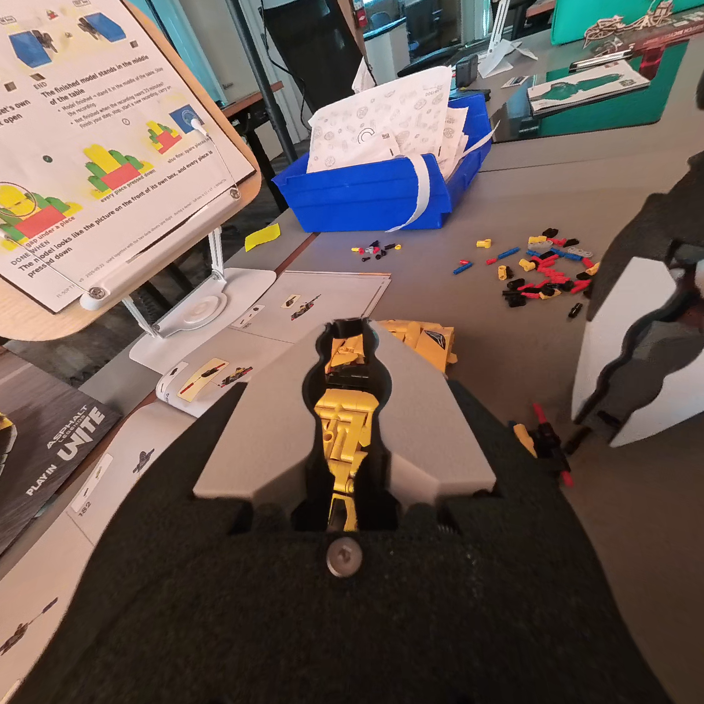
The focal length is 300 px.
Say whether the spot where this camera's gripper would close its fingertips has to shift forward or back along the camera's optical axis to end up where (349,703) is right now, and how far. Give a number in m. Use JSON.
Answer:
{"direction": "back", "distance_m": 0.116}

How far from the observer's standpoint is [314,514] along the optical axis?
15.9cm

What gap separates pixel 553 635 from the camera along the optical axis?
4.2cm

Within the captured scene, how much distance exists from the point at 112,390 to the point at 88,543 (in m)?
0.217

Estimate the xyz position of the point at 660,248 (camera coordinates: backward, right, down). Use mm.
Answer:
(-156, 163, -54)

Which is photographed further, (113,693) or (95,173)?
(95,173)

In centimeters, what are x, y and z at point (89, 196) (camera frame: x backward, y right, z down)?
(-29.1, -25.9, -15.3)

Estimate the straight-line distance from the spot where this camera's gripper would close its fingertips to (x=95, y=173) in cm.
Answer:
33.5

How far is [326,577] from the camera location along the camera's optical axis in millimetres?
47

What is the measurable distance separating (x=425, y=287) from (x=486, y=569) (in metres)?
0.327

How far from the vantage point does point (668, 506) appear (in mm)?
163

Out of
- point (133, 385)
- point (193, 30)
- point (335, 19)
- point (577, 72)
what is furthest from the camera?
point (193, 30)

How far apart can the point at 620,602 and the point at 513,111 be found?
83.7 centimetres

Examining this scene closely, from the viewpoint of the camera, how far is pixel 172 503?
0.201ft

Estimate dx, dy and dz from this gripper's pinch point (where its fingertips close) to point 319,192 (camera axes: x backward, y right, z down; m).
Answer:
(-0.311, -0.052, -0.236)

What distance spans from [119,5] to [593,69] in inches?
35.40

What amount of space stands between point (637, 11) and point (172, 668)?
1.377m

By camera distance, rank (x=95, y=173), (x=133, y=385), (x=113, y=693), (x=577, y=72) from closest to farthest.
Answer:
1. (x=113, y=693)
2. (x=95, y=173)
3. (x=133, y=385)
4. (x=577, y=72)

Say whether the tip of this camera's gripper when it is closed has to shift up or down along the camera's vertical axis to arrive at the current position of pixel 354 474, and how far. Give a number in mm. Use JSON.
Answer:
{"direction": "down", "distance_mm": 81}

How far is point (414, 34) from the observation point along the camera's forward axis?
4.624m

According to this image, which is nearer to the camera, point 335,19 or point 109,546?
point 109,546

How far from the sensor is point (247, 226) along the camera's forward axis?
2.674 meters

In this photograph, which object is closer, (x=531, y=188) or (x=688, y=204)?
(x=688, y=204)

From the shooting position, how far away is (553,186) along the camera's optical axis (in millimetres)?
403

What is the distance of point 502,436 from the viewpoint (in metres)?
0.077

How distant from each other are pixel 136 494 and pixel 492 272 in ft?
1.163

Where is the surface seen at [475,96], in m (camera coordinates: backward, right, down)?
(-0.443, 0.185, -0.383)
